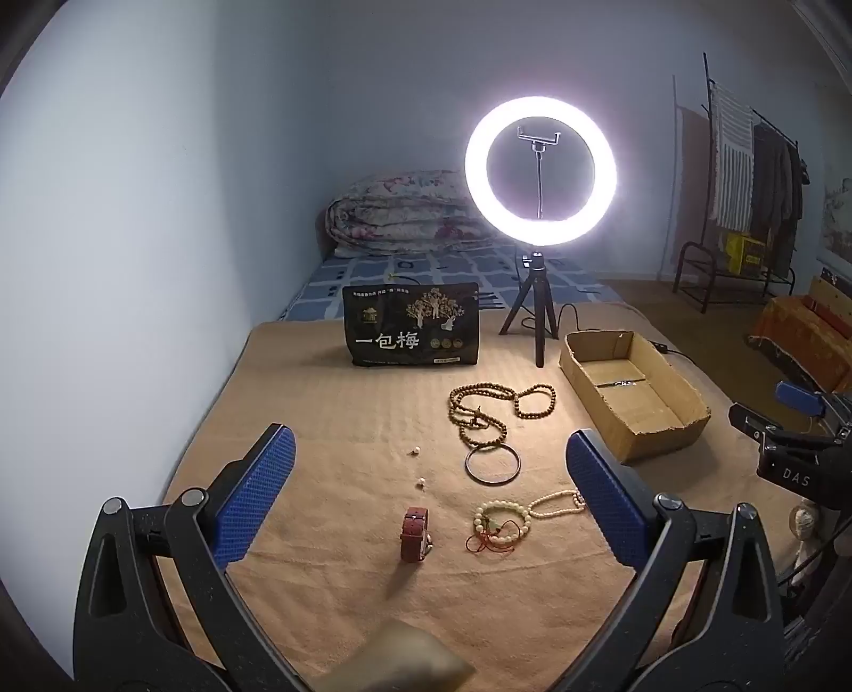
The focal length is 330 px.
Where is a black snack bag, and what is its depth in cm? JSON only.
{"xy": [392, 323], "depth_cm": 56.9}
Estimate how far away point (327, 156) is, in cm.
134.4
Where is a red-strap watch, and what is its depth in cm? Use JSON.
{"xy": [415, 539], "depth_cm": 26.3}
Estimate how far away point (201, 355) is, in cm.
48.0
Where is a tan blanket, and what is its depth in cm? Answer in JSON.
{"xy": [320, 575], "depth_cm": 25.9}
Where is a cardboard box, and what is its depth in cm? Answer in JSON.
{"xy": [643, 409], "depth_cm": 44.1}
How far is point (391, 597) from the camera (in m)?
0.24
